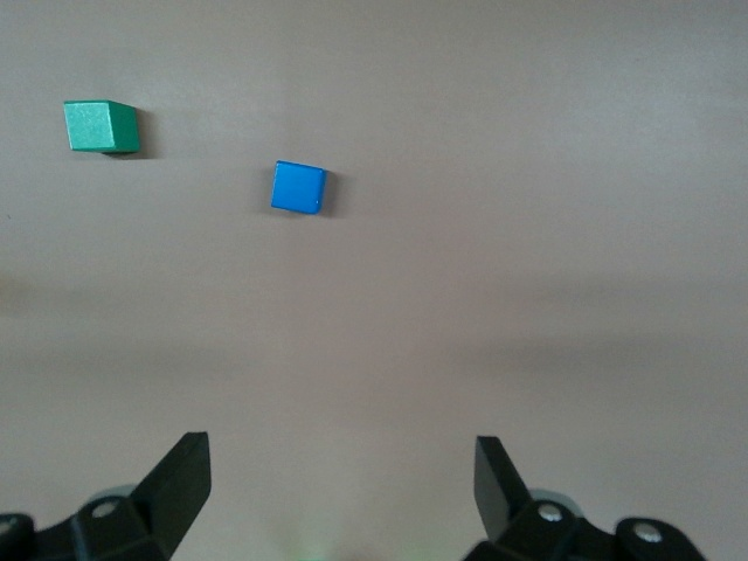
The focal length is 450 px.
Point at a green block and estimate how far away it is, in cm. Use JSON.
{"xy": [102, 126], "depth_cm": 46.3}
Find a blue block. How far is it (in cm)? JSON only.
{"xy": [297, 187], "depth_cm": 47.5}
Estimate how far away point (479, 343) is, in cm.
56.1
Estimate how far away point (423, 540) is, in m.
0.626
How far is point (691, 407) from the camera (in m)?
0.576
